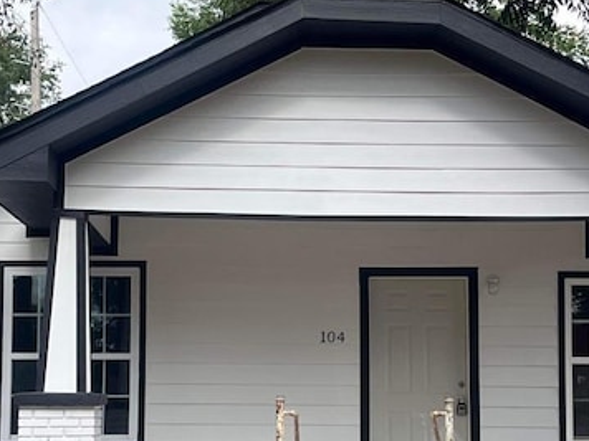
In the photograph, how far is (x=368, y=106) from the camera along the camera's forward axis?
7.65 meters

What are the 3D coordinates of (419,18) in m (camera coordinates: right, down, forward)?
(0.86, -1.39, 7.38)

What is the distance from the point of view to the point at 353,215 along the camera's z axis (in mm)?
7527

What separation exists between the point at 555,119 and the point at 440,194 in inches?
38.8

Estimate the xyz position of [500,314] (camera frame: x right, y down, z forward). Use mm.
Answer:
(1818, 833, 9282)

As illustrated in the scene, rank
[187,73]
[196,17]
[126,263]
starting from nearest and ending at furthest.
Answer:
[187,73]
[126,263]
[196,17]

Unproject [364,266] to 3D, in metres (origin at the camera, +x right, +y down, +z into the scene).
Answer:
(0.63, 0.41, 9.38)

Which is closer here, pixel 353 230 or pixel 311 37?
pixel 311 37

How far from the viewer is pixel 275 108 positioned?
7611mm

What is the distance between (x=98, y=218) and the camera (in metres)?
8.72

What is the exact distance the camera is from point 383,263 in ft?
30.8

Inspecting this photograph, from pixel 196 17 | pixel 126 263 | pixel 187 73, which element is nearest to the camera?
pixel 187 73

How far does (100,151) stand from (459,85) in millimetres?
2615

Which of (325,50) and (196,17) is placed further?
(196,17)

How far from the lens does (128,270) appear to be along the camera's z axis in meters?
9.26

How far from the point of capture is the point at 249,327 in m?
9.25

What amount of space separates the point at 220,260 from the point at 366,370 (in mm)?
1612

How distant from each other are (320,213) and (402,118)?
92 centimetres

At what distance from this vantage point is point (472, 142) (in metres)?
7.62

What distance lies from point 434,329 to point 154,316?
250 cm

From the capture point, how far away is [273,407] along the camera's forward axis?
913 cm

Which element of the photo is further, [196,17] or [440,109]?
[196,17]

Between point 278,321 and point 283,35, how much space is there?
9.22 ft
